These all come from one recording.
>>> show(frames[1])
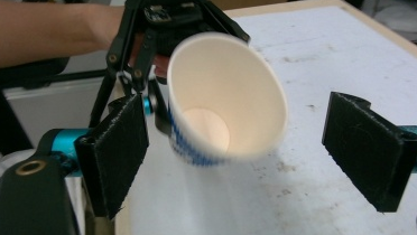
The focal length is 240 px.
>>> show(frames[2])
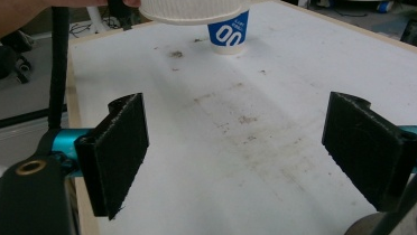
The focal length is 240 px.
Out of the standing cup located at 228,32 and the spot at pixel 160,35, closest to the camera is the standing cup located at 228,32.
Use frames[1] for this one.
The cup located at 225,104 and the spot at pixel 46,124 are 132.8 cm apart.
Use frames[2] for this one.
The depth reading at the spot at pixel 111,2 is 25.3 cm.
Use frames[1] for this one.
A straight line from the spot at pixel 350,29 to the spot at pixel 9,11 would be 58.0 cm long.
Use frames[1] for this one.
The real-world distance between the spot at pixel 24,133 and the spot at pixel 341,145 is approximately 50.8 cm.
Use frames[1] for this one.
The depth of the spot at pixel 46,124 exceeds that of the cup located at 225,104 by 103.9 cm.
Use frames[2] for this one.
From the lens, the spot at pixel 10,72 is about 37.0 cm away.
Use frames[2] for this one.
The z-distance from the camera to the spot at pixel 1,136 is 131.4 cm.
